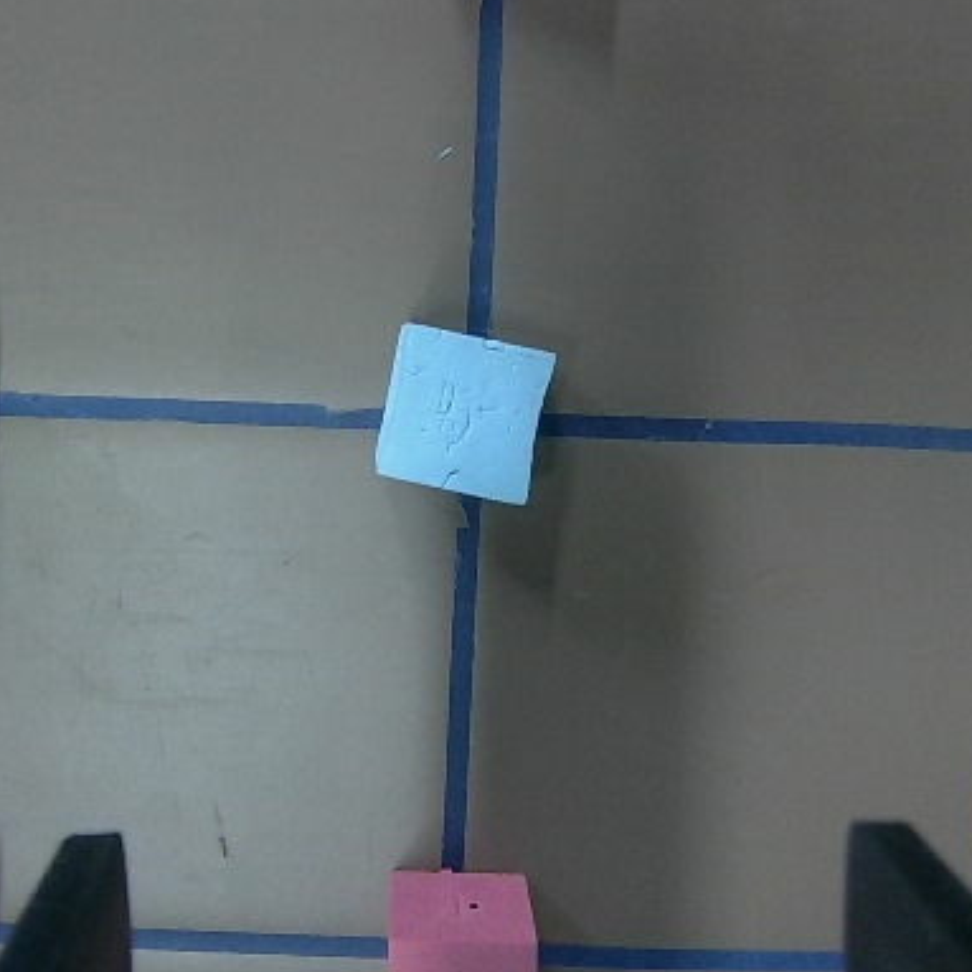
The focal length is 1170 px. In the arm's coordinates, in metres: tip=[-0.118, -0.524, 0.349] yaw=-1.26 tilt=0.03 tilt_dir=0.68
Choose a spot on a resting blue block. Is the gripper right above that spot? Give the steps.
Resting blue block: pixel (468, 394)
Where the gripper would land: (426, 499)
Error right in the image ≈ 0.016 m
Error up in the image ≈ 0.049 m
Image right, in the arm's axes = (cos(yaw), sin(yaw)) = (cos(-1.26), sin(-1.26)) = (0.306, -0.952)
Image up, in the arm's axes = (-sin(yaw), cos(yaw)) = (0.952, 0.306)
Move = error right · image right + error up · image up = 0.016 · (0.306, -0.952) + 0.049 · (0.952, 0.306) = (0.052, 0.000) m
Target = tip + move = (-0.118, -0.524) + (0.052, 0.000) = (-0.066, -0.524) m
Distance to move = √(0.052² + 0.000²) = 0.052 m
Lined up (within 0.02 m)? 0.052 ≥ 0.02, so no
